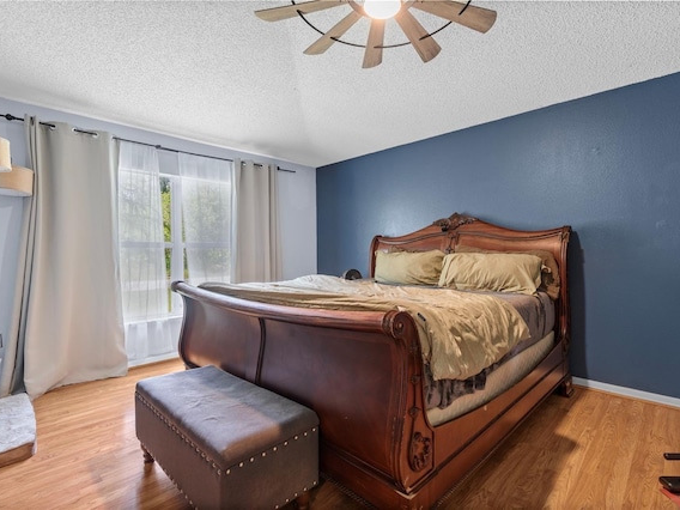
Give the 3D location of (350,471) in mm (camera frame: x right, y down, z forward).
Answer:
(44, 872, 1362)

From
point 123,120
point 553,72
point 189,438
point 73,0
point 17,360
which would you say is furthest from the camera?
point 123,120

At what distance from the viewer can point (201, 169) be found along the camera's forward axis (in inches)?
151

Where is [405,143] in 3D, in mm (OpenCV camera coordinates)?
(769, -1305, 3905)

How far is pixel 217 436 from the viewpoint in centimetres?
123

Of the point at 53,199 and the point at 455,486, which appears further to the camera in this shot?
the point at 53,199

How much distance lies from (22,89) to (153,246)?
1523 millimetres

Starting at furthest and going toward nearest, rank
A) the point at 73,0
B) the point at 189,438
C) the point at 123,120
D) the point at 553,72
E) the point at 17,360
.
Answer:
1. the point at 123,120
2. the point at 17,360
3. the point at 553,72
4. the point at 73,0
5. the point at 189,438

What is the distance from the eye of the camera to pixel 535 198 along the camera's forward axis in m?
2.96

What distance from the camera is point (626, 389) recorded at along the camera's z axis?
249cm

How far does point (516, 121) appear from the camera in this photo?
3054 mm

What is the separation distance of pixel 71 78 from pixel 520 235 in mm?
3756

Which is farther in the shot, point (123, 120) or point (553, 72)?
point (123, 120)

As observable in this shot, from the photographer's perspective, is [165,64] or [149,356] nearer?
[165,64]

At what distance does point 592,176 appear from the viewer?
265cm

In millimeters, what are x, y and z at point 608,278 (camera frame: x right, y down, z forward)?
(2134, 185, 2576)

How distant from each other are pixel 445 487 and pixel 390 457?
379mm

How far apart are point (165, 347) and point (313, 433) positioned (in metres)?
2.83

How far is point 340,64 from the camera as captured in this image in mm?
2329

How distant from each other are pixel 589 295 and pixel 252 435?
2.78m

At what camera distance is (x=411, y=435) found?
1192 mm

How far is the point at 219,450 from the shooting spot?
3.81 ft

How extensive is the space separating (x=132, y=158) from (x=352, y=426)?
10.9ft
